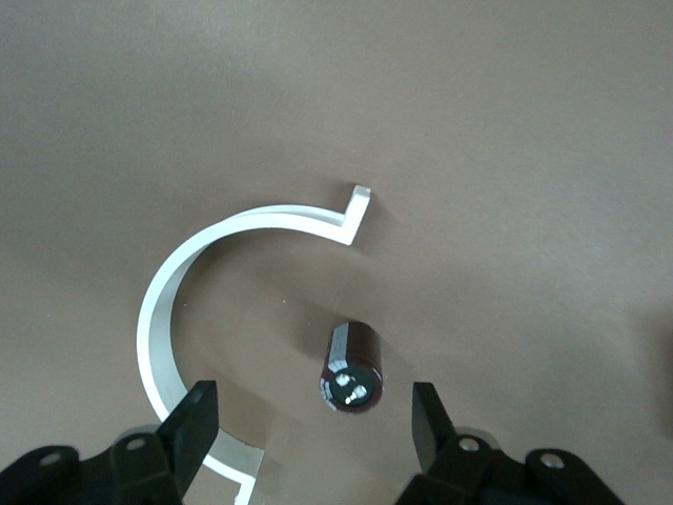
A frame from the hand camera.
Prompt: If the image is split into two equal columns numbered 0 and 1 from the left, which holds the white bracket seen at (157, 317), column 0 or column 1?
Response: column 0

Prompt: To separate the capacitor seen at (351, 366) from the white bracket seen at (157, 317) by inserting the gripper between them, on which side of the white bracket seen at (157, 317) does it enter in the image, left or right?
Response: right

